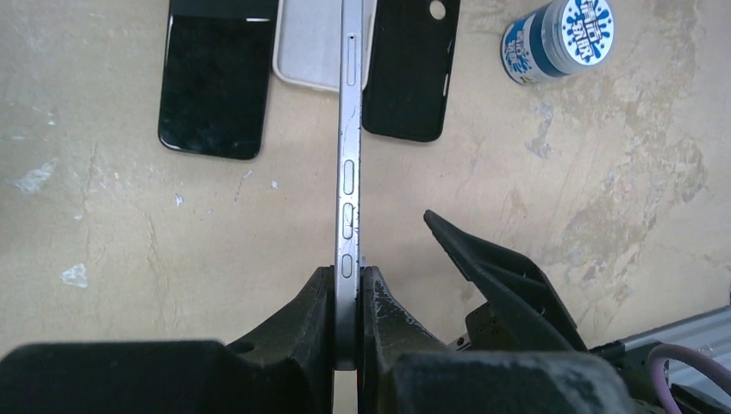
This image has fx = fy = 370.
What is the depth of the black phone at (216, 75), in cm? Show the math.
Actual size ≈ 7.1 cm
Endpoints: (163, 70), (268, 81)
Size in the image = √((268 - 163)² + (81 - 70)²) = 106 px
Distance from the camera = focal length × actual size / size in the image = 370 × 7.1 / 106 = 24.8 cm
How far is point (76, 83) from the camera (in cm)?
24.4
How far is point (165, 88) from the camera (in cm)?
25.6
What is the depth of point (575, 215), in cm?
41.0
